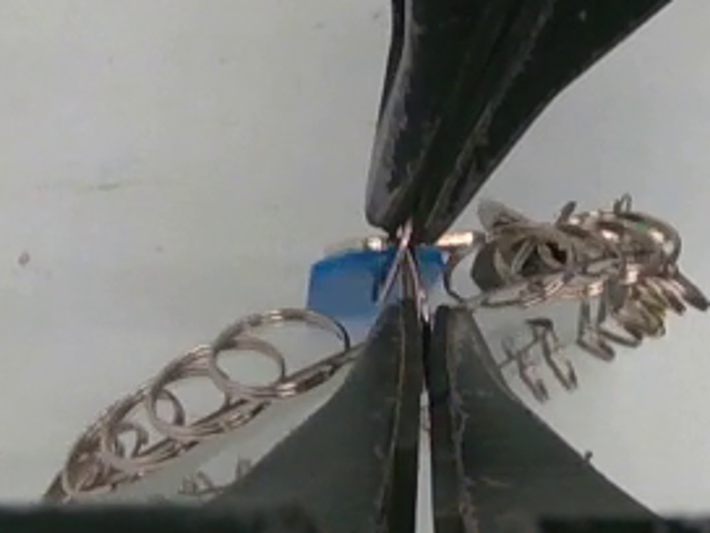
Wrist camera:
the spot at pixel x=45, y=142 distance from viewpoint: 36.1 centimeters.
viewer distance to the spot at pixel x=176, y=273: 34.4 centimeters.
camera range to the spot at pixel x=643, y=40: 33.7 centimeters.
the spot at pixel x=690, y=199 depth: 32.4 centimeters.
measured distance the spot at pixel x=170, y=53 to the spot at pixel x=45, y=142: 5.3 centimeters.
